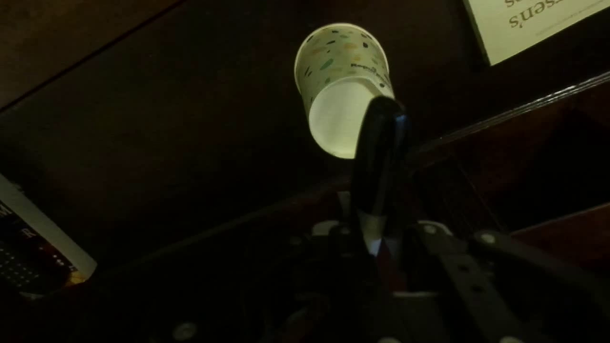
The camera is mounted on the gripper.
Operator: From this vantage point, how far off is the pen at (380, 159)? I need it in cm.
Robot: It's 14.0 centimetres away.
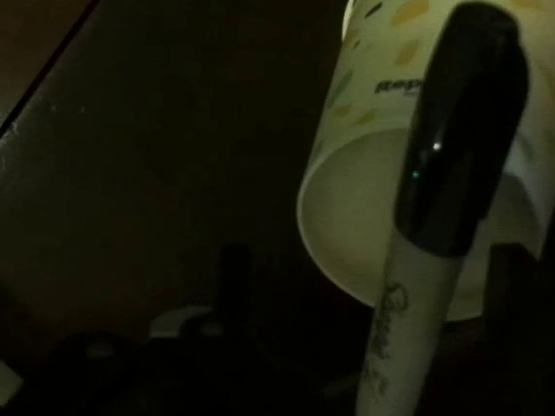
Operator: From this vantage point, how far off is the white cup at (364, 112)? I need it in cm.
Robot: It's 18.0 centimetres away.
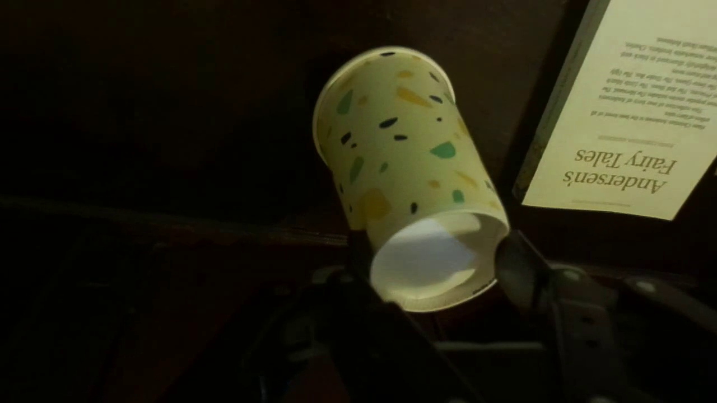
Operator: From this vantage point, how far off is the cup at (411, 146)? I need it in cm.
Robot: It's 16.7 centimetres away.
